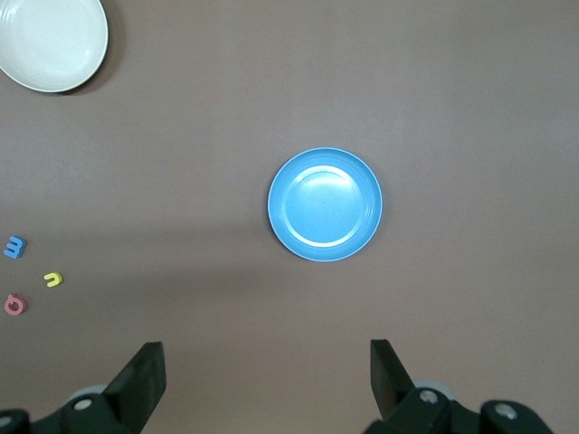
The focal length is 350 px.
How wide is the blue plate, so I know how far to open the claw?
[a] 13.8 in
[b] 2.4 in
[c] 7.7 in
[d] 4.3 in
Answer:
c
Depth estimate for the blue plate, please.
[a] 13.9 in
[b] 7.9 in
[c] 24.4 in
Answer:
c
